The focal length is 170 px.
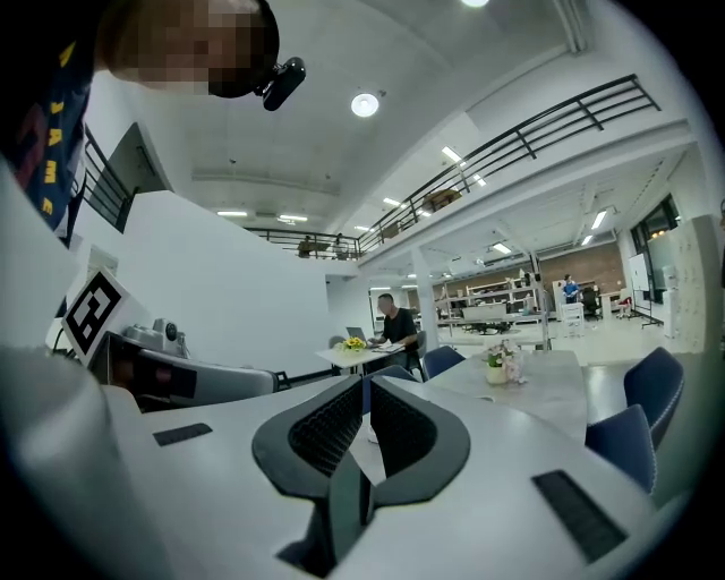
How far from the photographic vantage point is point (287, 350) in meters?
2.509

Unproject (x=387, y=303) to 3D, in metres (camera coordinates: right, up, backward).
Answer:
(0.287, -0.097, -2.013)

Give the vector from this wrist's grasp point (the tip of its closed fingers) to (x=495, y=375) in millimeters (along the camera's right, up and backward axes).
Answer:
(582, -299, -494)

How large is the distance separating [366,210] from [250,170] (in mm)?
3637

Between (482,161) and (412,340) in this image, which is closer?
(412,340)

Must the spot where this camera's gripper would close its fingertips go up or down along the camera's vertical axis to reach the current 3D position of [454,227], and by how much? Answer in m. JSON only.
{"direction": "up", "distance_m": 1.264}

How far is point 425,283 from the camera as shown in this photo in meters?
3.425

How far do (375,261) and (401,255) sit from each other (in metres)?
0.980

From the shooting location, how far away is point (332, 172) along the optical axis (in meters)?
4.382

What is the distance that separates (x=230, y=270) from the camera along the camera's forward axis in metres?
1.976

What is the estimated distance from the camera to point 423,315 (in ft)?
11.410

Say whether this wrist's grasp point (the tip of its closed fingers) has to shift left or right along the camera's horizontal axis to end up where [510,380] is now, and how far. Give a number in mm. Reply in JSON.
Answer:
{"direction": "right", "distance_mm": 649}

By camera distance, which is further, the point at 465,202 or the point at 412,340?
the point at 465,202

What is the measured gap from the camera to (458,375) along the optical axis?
0.778 meters

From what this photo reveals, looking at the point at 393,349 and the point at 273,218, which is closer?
the point at 393,349

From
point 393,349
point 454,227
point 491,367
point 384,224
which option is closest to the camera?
point 491,367

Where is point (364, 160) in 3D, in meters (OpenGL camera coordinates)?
(0.013, 3.702, -4.014)

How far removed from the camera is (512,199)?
5.935 ft

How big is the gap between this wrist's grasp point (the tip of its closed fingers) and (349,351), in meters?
1.583

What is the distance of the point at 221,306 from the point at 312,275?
1770mm

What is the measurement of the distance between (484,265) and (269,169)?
568.6 centimetres

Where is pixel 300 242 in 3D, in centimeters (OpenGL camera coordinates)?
(-190.8, 157.5, -491.8)

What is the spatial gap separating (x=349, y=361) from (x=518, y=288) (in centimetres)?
259.7

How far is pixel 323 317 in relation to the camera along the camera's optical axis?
3.300 metres

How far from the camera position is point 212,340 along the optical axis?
1.607 metres

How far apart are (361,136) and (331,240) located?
124.79 inches

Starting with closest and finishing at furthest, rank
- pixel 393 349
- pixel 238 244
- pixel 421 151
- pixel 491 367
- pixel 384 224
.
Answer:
pixel 491 367, pixel 393 349, pixel 238 244, pixel 421 151, pixel 384 224
